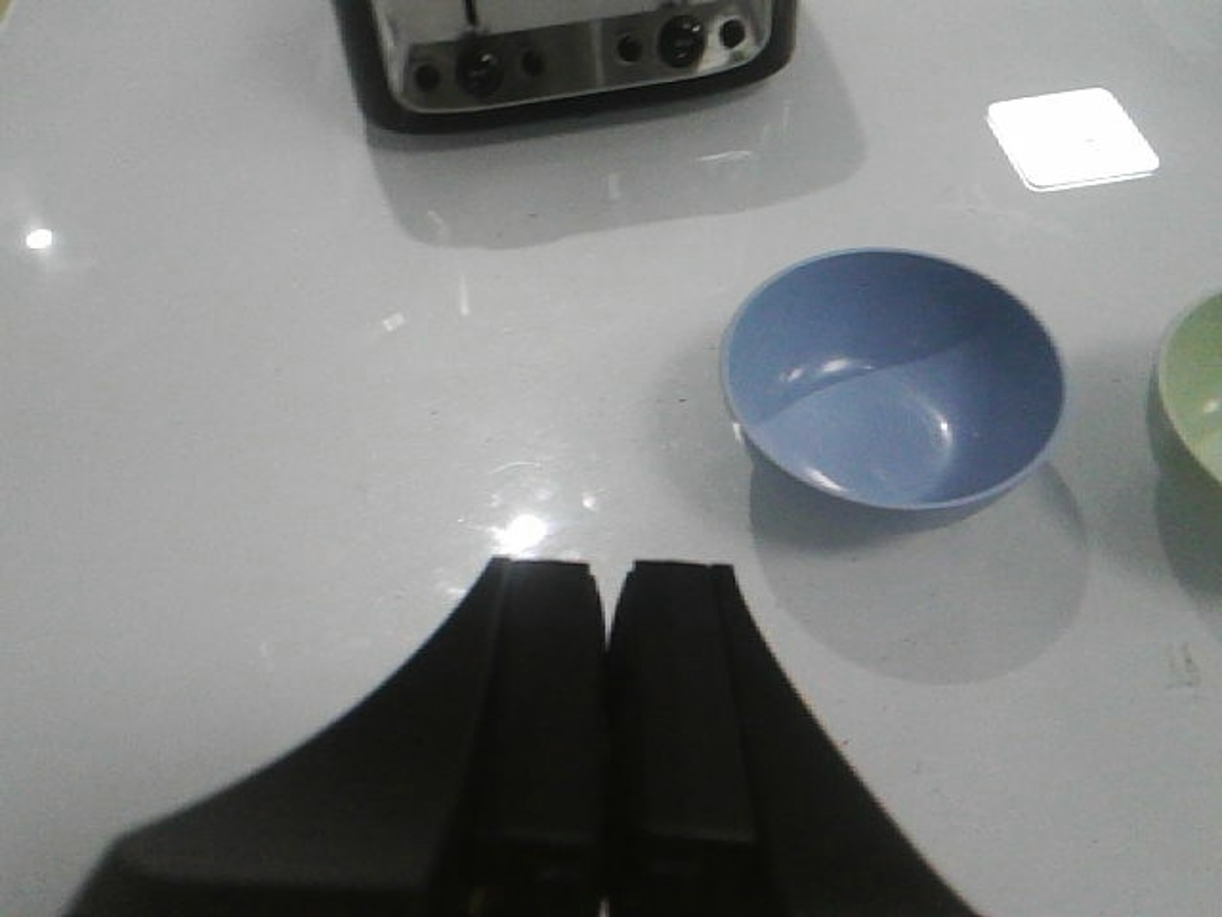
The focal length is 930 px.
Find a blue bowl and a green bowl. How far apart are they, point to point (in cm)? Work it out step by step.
Blue bowl: at (884, 373), depth ~ 43.2 cm
Green bowl: at (1186, 392), depth ~ 39.6 cm
Gap in the image plane ~ 11.6 cm
Depth gap = 43.2 - 39.6 = 3.6 cm
Straight-line distance = sqrt(gap in the image plane**2 + depth gap**2) = sqrt(11.6**2 + 3.6**2) = 12.1 cm
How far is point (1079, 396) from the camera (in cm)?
42.8
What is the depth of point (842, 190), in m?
0.522
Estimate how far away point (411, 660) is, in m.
0.090
